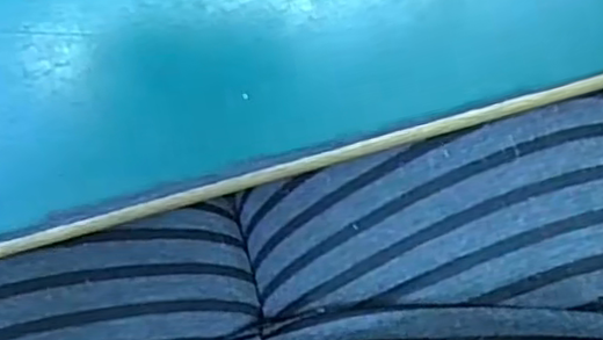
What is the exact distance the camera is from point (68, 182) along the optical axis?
7.75 inches

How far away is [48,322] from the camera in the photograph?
1.090ft

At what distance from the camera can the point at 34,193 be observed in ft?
0.640

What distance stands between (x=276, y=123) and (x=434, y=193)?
0.173 m

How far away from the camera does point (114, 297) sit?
1.134ft

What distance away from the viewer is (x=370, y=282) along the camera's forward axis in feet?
1.186

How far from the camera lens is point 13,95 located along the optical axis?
0.191 m

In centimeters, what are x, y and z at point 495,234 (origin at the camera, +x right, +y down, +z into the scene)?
(8.7, 3.0, 35.4)

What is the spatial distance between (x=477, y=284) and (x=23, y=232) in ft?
0.723

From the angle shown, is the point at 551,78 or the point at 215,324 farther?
the point at 215,324

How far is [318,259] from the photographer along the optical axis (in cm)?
37.0

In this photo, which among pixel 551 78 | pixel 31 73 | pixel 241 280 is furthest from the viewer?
pixel 241 280

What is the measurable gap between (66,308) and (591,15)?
0.245 meters

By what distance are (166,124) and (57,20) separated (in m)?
0.039

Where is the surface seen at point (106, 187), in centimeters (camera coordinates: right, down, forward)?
(-5.3, 0.5, 19.9)

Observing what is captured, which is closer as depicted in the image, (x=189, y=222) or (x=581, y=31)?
(x=581, y=31)

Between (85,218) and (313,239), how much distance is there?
18.4 cm

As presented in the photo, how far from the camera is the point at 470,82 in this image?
0.213 metres

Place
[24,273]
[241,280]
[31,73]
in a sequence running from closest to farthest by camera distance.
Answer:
[31,73] → [24,273] → [241,280]

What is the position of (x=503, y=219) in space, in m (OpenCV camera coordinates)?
(0.091, 0.023, 0.355)

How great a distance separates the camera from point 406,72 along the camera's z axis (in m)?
0.209

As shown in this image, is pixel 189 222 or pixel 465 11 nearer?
pixel 465 11

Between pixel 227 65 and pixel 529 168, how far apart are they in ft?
0.675
